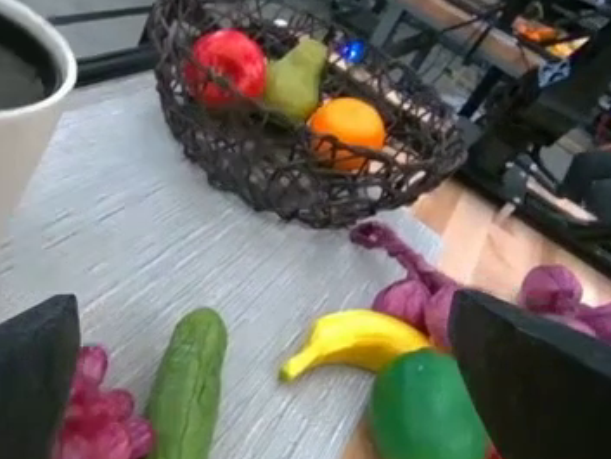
Is the point at (x=437, y=111) out past 50 inches from the camera? (Y/N) Answer: N
Along the viewing direction, how far away is the point at (x=165, y=222)? Answer: 16.5 inches
depth of the point at (x=345, y=252) Answer: 20.3 inches
